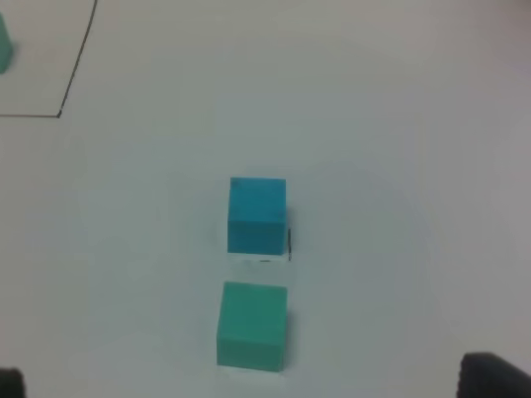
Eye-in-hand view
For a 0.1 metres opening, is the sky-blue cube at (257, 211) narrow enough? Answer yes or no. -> Yes.
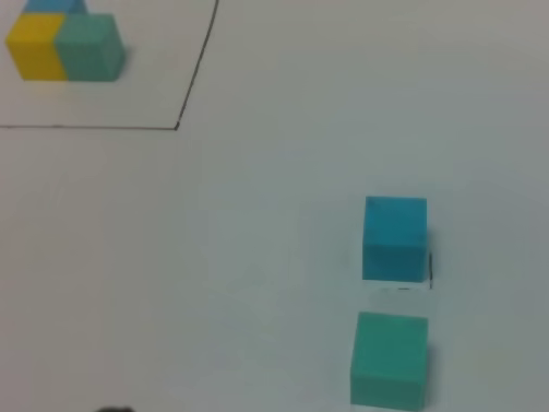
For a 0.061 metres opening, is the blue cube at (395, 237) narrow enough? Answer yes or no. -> Yes.
